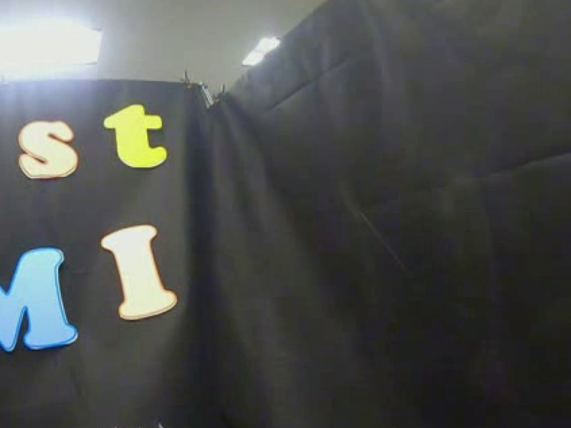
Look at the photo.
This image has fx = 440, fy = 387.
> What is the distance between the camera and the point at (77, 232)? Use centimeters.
99.7
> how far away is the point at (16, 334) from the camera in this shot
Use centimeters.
83.2
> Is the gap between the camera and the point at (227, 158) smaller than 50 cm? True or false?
false
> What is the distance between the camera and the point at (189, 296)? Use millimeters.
1074
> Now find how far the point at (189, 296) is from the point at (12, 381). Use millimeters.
510
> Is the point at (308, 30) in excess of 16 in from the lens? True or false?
true
